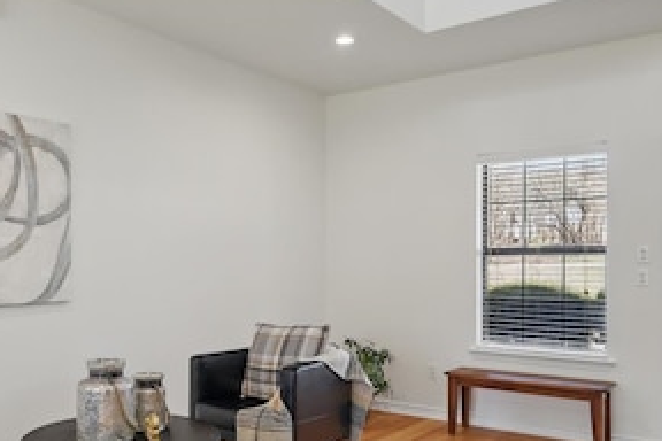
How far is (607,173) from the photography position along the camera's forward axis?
16.2ft

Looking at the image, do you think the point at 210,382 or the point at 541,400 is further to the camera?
the point at 541,400

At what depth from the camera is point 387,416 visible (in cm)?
547

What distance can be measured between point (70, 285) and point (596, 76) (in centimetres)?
385

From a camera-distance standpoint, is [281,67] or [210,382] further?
[281,67]

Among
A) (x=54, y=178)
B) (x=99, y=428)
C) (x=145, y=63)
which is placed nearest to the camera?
(x=99, y=428)

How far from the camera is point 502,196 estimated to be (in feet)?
17.6

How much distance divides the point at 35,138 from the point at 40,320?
1.03 m

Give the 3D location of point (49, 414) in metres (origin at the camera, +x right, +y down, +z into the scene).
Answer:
(-1.64, 1.13, 3.58)

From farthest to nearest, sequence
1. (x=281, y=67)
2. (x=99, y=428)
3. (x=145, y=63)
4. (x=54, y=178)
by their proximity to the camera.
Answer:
(x=281, y=67) → (x=145, y=63) → (x=54, y=178) → (x=99, y=428)

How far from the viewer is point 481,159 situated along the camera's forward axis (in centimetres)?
539

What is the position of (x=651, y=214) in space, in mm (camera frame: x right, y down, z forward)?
(2097, -13, 4766)

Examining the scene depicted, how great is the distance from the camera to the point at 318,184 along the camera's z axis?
604 cm

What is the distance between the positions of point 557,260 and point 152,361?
3036 mm

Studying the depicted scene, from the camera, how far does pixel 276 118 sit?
5.57 meters

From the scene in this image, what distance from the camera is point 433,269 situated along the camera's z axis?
5507 mm

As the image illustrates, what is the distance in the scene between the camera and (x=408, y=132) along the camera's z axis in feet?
18.9

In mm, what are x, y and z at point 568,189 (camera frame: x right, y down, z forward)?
(1687, -201, 5125)

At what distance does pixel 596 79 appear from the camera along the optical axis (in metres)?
5.01

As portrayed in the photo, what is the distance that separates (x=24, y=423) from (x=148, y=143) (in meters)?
1.95

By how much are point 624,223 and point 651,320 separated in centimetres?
67

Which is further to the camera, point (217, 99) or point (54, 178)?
point (217, 99)

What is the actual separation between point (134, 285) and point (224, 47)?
1841 millimetres
